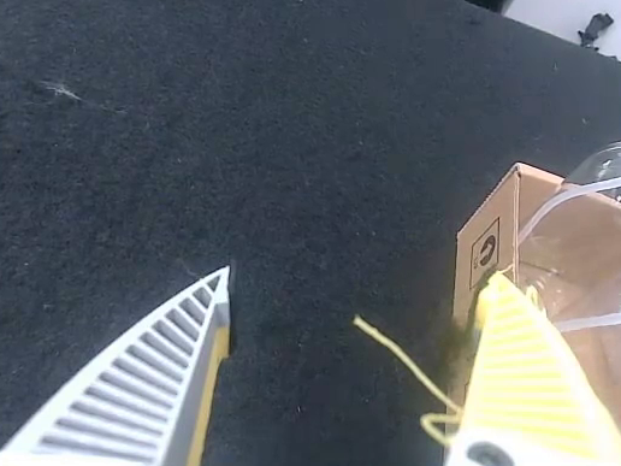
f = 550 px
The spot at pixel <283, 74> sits 0.28 meters from the camera.
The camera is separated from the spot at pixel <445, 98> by 0.31 meters.
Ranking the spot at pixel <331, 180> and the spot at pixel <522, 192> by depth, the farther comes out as the spot at pixel <331, 180>.
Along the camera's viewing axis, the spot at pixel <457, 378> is 0.21 meters out.
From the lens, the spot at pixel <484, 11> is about 0.37 meters away.
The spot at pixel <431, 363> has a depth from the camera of 0.22 meters.
